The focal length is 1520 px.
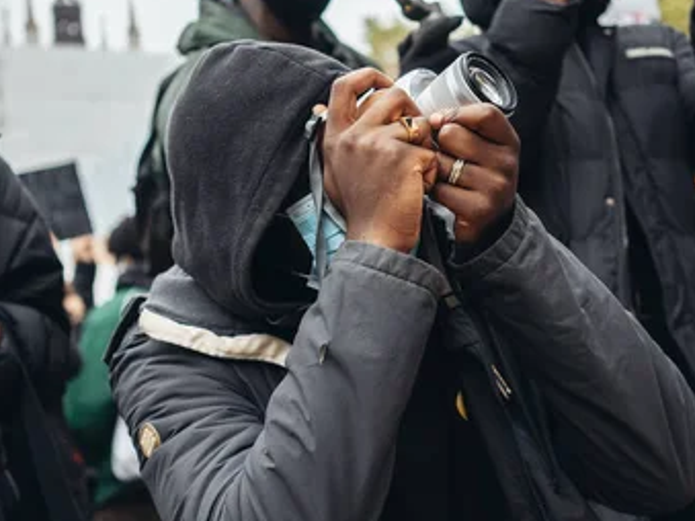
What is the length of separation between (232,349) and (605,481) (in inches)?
21.9

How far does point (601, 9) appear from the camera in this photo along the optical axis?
345 cm

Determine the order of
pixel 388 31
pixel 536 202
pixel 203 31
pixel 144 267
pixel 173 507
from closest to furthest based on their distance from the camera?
1. pixel 173 507
2. pixel 536 202
3. pixel 203 31
4. pixel 144 267
5. pixel 388 31

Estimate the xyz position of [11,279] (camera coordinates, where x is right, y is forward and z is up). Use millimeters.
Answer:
(-765, 3472, -44)

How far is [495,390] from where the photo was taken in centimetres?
207

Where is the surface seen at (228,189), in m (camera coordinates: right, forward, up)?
(-0.16, 2.08, 0.10)

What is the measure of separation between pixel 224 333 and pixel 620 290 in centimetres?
122

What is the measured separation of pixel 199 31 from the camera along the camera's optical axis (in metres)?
4.19

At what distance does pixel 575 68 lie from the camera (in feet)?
11.1

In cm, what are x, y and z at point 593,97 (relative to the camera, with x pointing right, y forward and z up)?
(54, 333, 36)

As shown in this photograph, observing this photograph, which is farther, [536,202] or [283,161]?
[536,202]

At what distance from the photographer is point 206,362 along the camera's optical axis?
2.11 meters

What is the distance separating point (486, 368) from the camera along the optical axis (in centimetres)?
206

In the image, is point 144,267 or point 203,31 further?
point 144,267

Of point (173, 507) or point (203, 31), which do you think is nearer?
point (173, 507)

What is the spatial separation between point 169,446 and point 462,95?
2.00 feet

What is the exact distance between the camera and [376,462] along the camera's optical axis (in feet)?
6.00

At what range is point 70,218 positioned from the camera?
762cm

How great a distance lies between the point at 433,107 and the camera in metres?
2.00

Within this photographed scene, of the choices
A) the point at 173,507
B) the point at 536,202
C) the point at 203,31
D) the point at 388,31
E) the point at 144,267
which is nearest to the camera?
the point at 173,507

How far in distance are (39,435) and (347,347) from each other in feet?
5.27

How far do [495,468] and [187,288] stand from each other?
516 millimetres

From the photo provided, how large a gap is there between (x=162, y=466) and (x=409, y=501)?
0.34 meters
